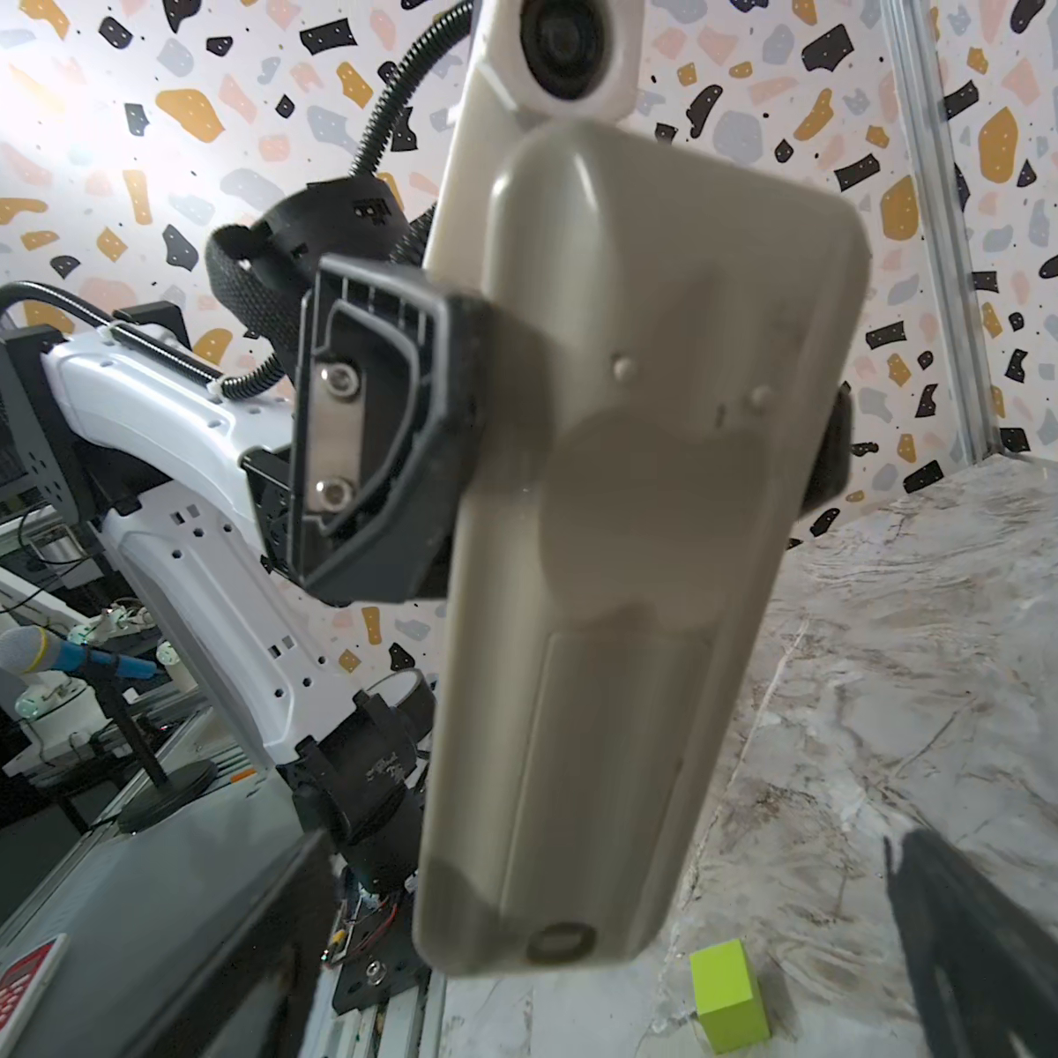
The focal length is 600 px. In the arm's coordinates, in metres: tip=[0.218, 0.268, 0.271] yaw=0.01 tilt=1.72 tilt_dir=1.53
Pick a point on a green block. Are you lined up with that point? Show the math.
Green block: pixel (726, 986)
Going straight down, the gripper lands at: (609, 862)
Error right in the picture ≈ -0.016 m, after correcting for the viewing angle (in raw pixels, the point is right of the landing spot)
Error up in the picture ≈ 0.143 m, after correcting for the viewing angle (in raw pixels, the point is below the landing spot)
Picture right, in the arm's axes = (cos(yaw), sin(yaw)) = (cos(0.01), sin(0.01)) = (1.000, 0.010)
Picture up, in the arm's axes = (-sin(yaw), cos(yaw)) = (-0.010, 1.000)
Move = error right × picture right + error up × picture up = -0.016 × (1.000, 0.010) + 0.143 × (-0.010, 1.000) = (-0.017, 0.143) m
Target = tip + move = (0.218, 0.268) + (-0.017, 0.143) = (0.201, 0.411) m
Length of the move = √((-0.017)² + 0.143²) = 0.144 m
Lined up (within 0.02 m)? 0.144 ≥ 0.02, so no
